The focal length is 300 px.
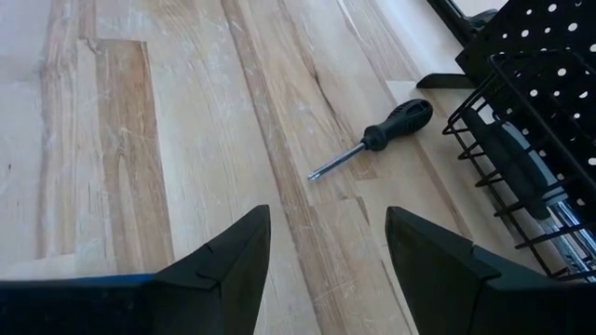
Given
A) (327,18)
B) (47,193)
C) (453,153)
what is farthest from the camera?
(327,18)

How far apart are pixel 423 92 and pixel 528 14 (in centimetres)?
11.0

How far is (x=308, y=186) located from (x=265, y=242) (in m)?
0.120

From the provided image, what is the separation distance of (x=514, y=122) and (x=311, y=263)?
0.258 metres

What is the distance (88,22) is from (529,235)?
1.267 feet

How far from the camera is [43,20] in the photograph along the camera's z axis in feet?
0.687

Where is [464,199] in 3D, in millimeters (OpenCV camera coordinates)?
(140, 27, 260)

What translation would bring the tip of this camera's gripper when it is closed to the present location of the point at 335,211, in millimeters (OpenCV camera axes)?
(12, 11, 100)

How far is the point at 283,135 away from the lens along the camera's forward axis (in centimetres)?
22.9

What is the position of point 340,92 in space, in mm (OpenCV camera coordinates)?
(35, -71, 278)

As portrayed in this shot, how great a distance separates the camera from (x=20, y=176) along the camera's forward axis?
0.155 metres

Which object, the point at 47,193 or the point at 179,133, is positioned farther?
the point at 179,133

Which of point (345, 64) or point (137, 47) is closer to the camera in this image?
point (137, 47)

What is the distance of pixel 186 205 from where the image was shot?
0.580 feet

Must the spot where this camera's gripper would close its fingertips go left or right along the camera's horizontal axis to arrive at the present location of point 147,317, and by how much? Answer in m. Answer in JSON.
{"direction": "left", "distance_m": 0.029}

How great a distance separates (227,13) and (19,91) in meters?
0.176

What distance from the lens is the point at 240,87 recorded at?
0.785ft

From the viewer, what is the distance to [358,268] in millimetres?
192

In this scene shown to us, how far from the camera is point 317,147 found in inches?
9.22

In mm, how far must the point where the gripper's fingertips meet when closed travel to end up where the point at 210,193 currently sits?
102

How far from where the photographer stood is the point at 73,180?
0.533 ft

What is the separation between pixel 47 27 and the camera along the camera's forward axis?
0.208 meters

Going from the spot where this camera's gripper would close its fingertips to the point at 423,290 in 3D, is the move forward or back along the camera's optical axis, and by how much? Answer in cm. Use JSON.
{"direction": "back", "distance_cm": 3.0}

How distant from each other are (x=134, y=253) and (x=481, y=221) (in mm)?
259

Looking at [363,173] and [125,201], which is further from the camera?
[363,173]

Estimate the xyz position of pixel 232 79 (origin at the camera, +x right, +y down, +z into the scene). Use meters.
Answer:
(-0.057, -0.072, 0.241)

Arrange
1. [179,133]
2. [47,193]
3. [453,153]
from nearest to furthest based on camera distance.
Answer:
[47,193] < [179,133] < [453,153]
